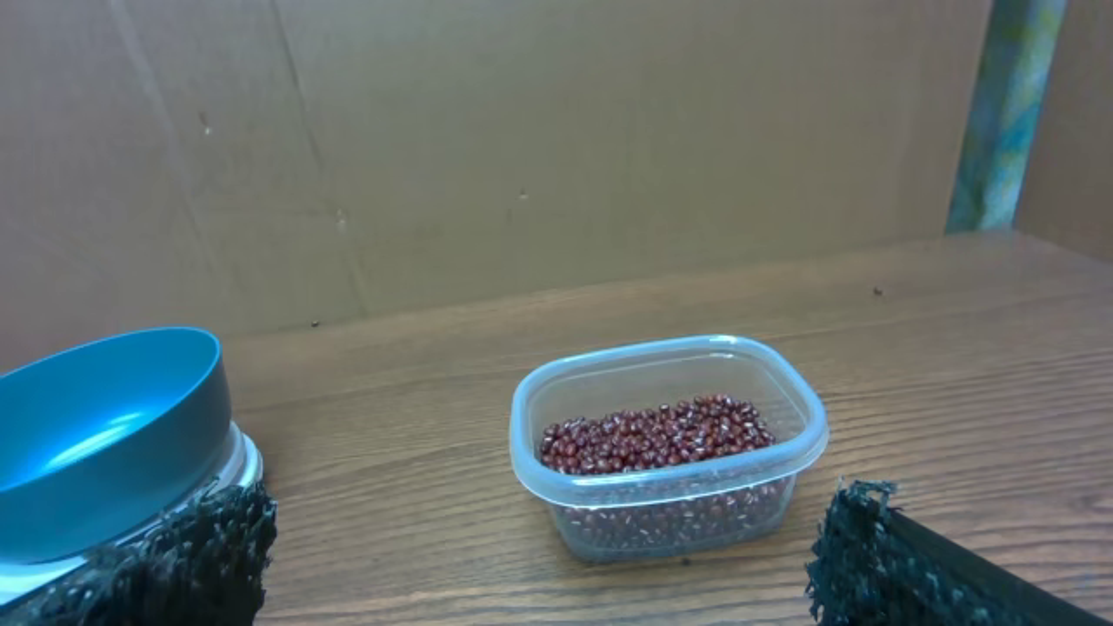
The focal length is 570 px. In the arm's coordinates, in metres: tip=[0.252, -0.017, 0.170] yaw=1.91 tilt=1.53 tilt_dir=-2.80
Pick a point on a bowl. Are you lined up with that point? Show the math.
Bowl: at (117, 407)
Going straight down, the gripper lands: below the image
Offset right in the image ≈ -0.329 m
Offset up in the image ≈ 0.254 m
Image right, in the arm's axes = (cos(yaw), sin(yaw)) = (cos(1.91), sin(1.91)) = (-0.333, 0.943)
Image up, in the arm's axes = (-sin(yaw), cos(yaw)) = (-0.943, -0.333)
Move = offset right × image right + offset up × image up = -0.329 × (-0.333, 0.943) + 0.254 × (-0.943, -0.333) = (-0.130, -0.395) m
Target = tip + move = (0.252, -0.017) + (-0.130, -0.395) = (0.122, -0.412) m
Length of the move = √((-0.130)² + (-0.395)²) = 0.416 m
Lined up (within 0.02 m)? 0.416 ≥ 0.02, so no
